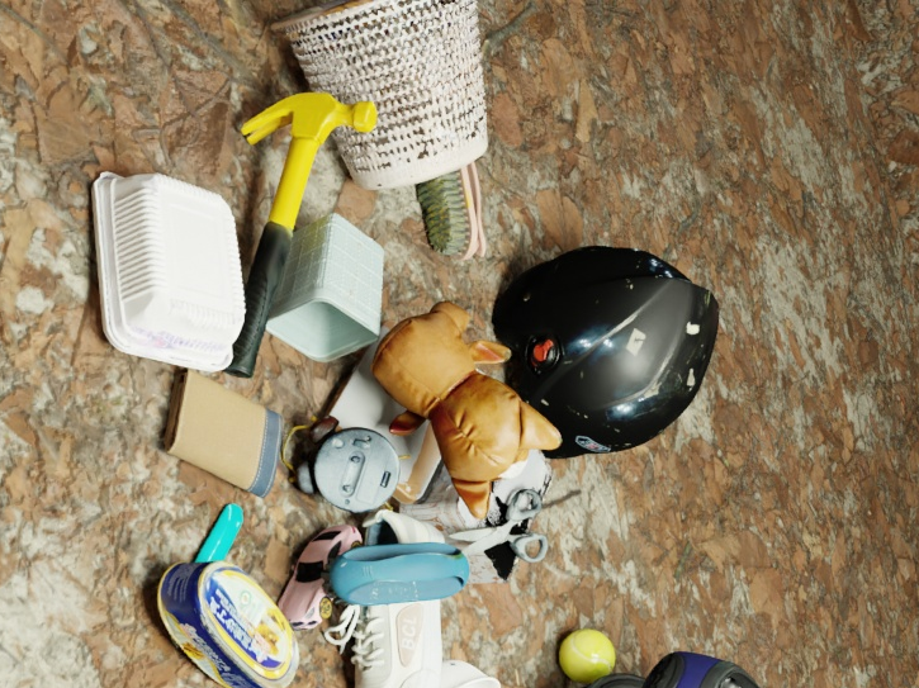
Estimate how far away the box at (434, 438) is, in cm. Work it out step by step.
Opposite edges: (377, 338), (542, 559)
Real span across the view ≈ 29.4 cm
Apparent span = √((542 - 377)² + (559 - 338)²) = 276 px
Focal length ≈ 1160 px
Depth = focal length · real span / apparent span = 1160 · 29.4 / 276 = 123.6 cm
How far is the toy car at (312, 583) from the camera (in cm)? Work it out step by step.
Opposite edges: (340, 524), (295, 629)
Real span across the view ≈ 10.8 cm
Apparent span = √((340 - 295)² + (629 - 524)²) = 114 px
Depth = focal length · real span / apparent span = 1160 · 10.8 / 114 = 109.9 cm
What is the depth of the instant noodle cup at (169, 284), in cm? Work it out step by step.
Opposite edges: (170, 177), (170, 364)
Real span across the view ≈ 16.7 cm
Apparent span = 364 - 177 = 187 px
Depth = focal length · real span / apparent span = 1160 · 16.7 / 187 = 103.6 cm
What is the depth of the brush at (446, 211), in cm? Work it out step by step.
Opposite edges: (445, 173), (466, 260)
Real span across the view ≈ 10.4 cm
Apparent span = √((466 - 445)² + (260 - 173)²) = 89 px
Depth = focal length · real span / apparent span = 1160 · 10.4 / 89 = 135.6 cm
